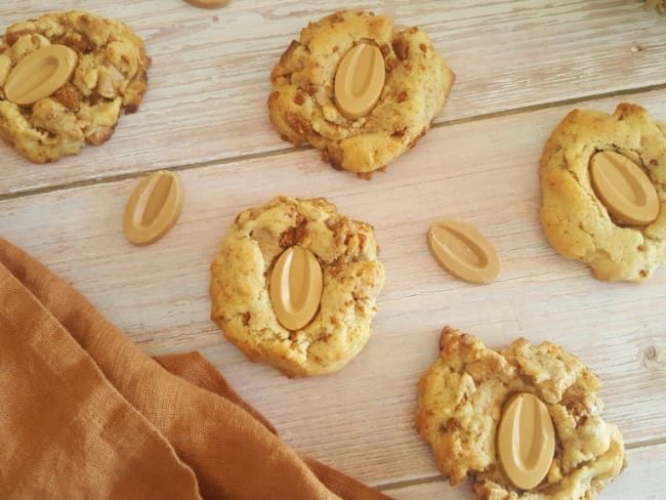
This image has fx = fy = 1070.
would the baked cookie at [391, 108] be more than 86 mm across
Answer:
no
How wide is the caramel colored chocolate piece at [526, 441], for grasping purposes in mm?
Answer:
19 mm
Depth to the baked cookie at [391, 108], please. (Unit: mm)
Answer:
381 mm
Edge to edge, how wide is the golden brown cookie at [480, 413] in mm?
Answer:
73 mm
What does the caramel colored chocolate piece at [526, 441] measure lengthwise in mm?
Answer:
32 mm
Can you measure the golden brown cookie at [480, 413] to the caramel colored chocolate piece at [526, 441] in mm?
Answer:
18 mm
